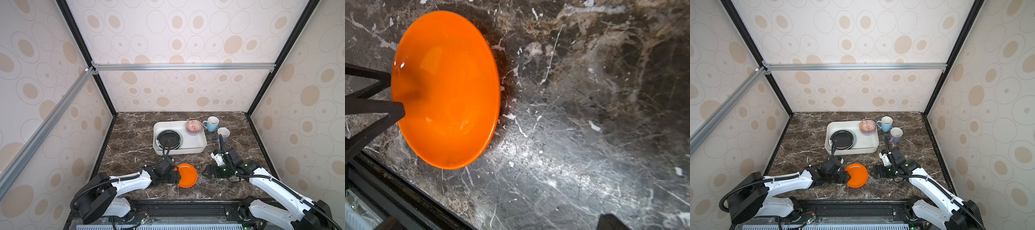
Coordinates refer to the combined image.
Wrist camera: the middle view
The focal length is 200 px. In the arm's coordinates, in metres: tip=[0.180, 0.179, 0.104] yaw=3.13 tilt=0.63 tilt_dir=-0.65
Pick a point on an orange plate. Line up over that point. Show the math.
Orange plate: at (452, 87)
Spot straight below the gripper: (553, 161)
Offset right in the image: about -0.111 m
Offset up in the image: about 0.060 m
Image right, in the arm's axes = (cos(yaw), sin(yaw)) = (cos(3.13), sin(3.13)) = (-1.000, 0.012)
Image up, in the arm's axes = (-sin(yaw), cos(yaw)) = (-0.012, -1.000)
Move = offset right * image right + offset up * image up = -0.111 * (-1.000, 0.012) + 0.060 * (-0.012, -1.000) = (0.110, -0.061) m
Goal = tip + move = (0.180, 0.179) + (0.110, -0.061) = (0.290, 0.118) m
Distance to move = sqrt(0.110^2 + (-0.061)^2) = 0.126 m
Lined up before moving (within 0.02 m)? 0.126 >= 0.02, so no
